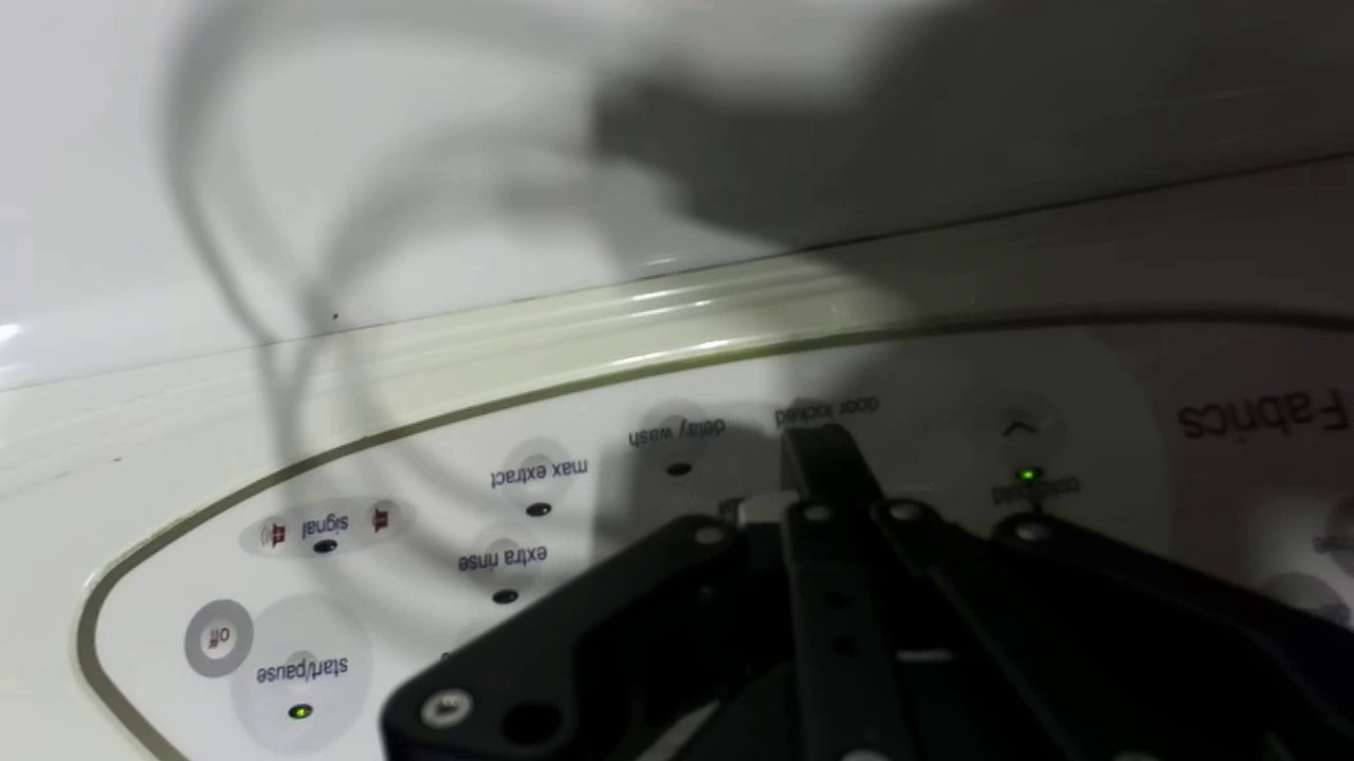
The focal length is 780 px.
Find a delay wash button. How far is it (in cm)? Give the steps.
Position in the image: (218, 637)
Edges: (190, 666), (246, 611)
Size in pixels = sqrt((246 - 190)^2 + (666 - 611)^2) = 78 px
Physical size ≈ 1.9 cm
Distance = focal length * physical size / size in pixels = 780 * 1.9 / 78 = 19.0 cm
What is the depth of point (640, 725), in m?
0.107
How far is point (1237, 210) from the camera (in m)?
0.187
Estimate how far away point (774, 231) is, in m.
0.195
